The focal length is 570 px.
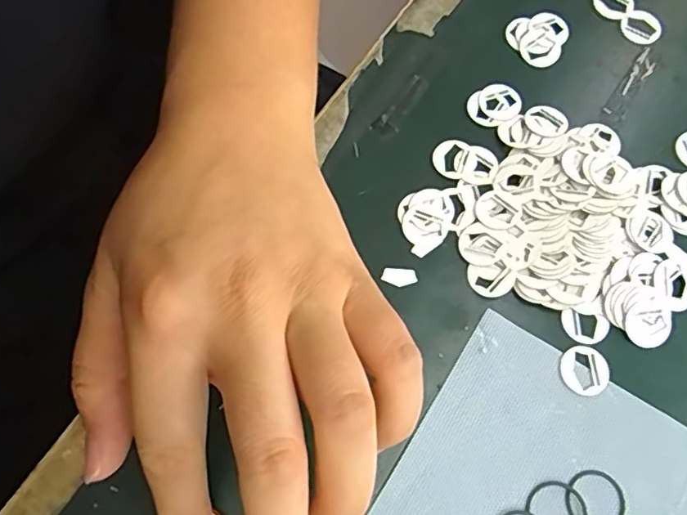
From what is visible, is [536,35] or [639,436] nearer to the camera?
[639,436]

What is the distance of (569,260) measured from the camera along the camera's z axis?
219 mm

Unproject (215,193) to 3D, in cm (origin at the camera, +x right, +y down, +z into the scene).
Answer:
(-3.9, -2.0, 17.1)

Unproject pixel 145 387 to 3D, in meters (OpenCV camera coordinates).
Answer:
(-0.053, 0.035, 0.153)

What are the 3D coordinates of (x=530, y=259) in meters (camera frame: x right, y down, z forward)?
(0.073, 0.001, 0.220)

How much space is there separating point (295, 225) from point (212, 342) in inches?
1.75

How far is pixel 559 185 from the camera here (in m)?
0.23

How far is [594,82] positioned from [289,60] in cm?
13.9

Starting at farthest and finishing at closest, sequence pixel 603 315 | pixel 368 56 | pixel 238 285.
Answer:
pixel 368 56, pixel 603 315, pixel 238 285

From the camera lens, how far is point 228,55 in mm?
196

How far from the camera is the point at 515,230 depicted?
224mm

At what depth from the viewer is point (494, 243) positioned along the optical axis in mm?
223

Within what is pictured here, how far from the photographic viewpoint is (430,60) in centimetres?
25.4

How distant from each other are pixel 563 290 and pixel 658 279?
4.0cm

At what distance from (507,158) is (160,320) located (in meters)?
0.16

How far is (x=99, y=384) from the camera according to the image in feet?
0.57

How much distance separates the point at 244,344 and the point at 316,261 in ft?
0.12

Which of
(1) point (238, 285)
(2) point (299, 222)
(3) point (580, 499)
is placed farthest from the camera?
(3) point (580, 499)

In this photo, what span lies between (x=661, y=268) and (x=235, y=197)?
0.550 feet

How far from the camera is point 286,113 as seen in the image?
0.647ft

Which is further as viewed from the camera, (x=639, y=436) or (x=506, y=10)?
(x=506, y=10)

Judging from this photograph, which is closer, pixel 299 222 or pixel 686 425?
pixel 299 222

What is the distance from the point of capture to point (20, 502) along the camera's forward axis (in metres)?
0.19
